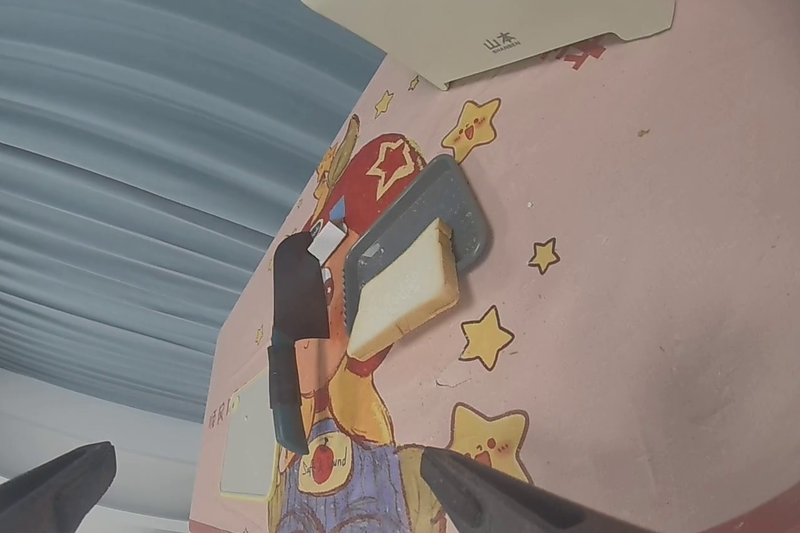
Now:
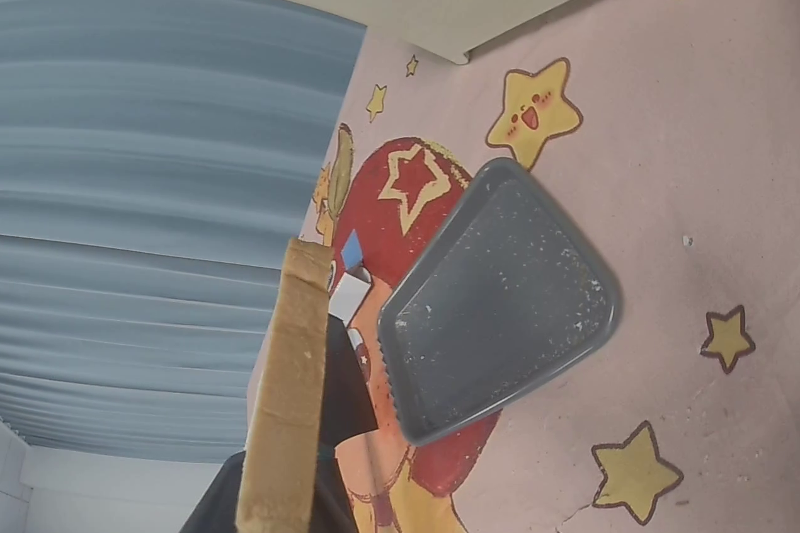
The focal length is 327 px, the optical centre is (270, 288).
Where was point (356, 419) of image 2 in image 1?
[315, 327]
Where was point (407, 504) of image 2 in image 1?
[340, 389]
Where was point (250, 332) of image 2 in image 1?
[227, 289]
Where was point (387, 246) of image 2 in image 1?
[363, 207]
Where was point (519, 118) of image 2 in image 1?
[463, 132]
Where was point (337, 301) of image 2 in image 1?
[318, 246]
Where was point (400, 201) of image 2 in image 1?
[380, 177]
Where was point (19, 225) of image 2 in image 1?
[36, 141]
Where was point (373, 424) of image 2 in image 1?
[326, 335]
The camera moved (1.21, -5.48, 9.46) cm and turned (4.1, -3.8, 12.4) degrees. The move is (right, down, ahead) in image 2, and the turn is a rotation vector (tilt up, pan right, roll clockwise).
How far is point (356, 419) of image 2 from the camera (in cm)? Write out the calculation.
Same point in image 1: (315, 327)
Lens distortion: too large to triangulate
Estimated depth ≈ 25.5 cm
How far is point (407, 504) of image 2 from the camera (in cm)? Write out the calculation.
Same point in image 1: (340, 389)
Lens distortion: too large to triangulate
Estimated depth ≈ 19.9 cm
